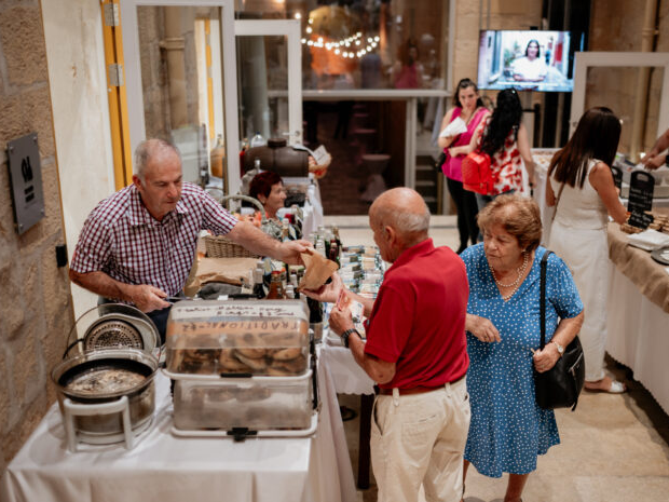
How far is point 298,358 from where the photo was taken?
6.81 ft

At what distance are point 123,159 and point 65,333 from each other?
7.64 ft

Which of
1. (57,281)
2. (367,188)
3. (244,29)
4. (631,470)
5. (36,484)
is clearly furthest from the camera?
(367,188)

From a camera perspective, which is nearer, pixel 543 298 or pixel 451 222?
pixel 543 298

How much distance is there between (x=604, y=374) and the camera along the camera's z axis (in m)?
4.36

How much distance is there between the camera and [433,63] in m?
8.88

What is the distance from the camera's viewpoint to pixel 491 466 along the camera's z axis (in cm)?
283

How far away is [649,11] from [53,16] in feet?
19.6

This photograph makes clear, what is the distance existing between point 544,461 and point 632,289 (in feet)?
4.42

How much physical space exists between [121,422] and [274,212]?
2.75m

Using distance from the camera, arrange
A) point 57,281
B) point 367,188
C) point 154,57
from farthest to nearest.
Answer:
point 367,188
point 154,57
point 57,281

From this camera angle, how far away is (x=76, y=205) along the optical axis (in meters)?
4.94

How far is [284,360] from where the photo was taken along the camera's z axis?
2.07 metres

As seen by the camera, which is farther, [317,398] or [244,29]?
[244,29]

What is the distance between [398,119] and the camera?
9799mm

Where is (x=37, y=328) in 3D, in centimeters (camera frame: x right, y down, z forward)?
(-96, 25, 231)

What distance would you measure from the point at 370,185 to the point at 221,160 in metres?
5.10

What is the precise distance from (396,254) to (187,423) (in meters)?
0.83

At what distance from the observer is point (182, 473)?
2.03m

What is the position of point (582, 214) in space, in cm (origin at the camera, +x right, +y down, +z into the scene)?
(137, -20, 394)

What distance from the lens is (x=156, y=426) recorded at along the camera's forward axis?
220cm

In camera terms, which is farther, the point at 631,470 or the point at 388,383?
the point at 631,470

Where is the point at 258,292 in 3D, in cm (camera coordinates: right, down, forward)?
(-29, 16, 272)
